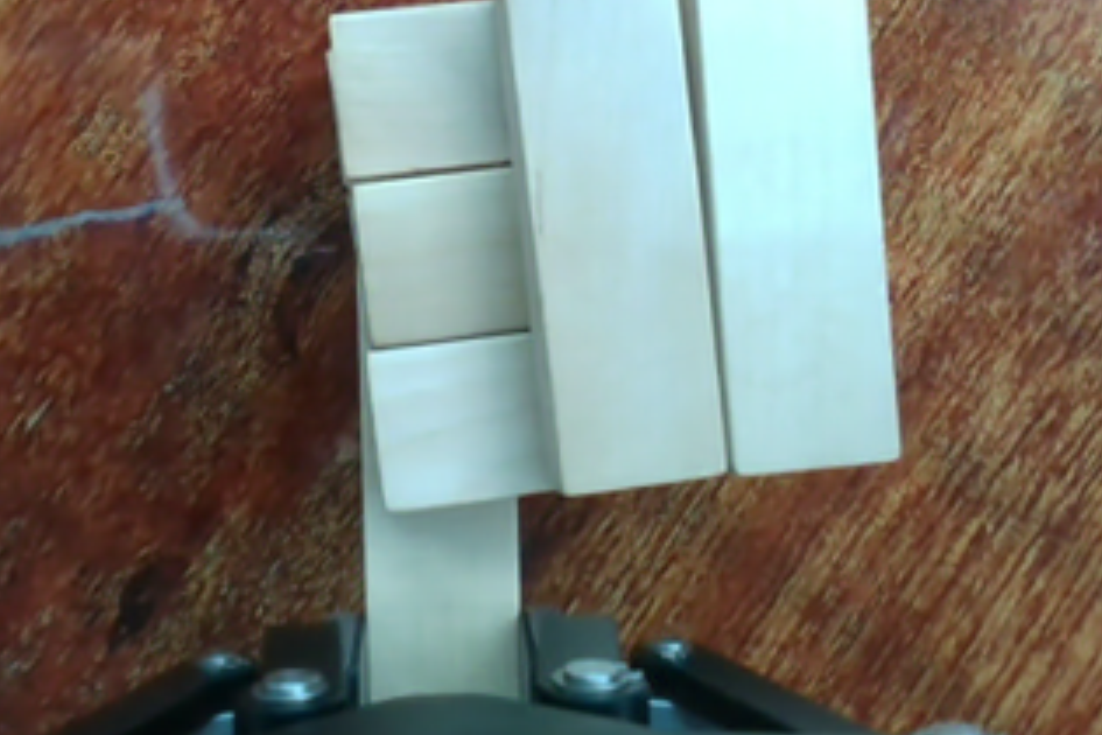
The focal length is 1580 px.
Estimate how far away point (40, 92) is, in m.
0.323
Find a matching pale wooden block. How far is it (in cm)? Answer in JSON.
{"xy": [774, 5], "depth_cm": 22.8}
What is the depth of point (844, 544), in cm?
33.8
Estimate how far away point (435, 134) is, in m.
0.240
